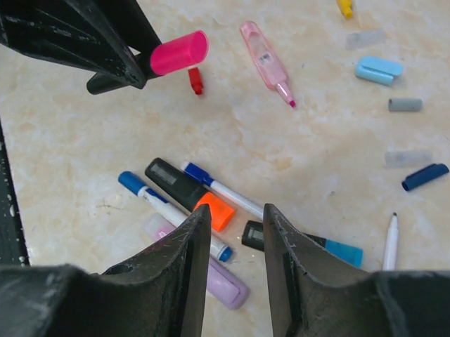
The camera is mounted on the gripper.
<question>how far away is the pink highlighter @ (268,64) from the camera in this shot</question>
<answer>Depth: 345 mm.</answer>
<question>What's the actual width across the pink highlighter @ (268,64)?</question>
<answer>I'd estimate 28 mm.</answer>
<question>Work out how long the pink cap @ (178,54) is.</question>
<answer>39 mm or so.</answer>
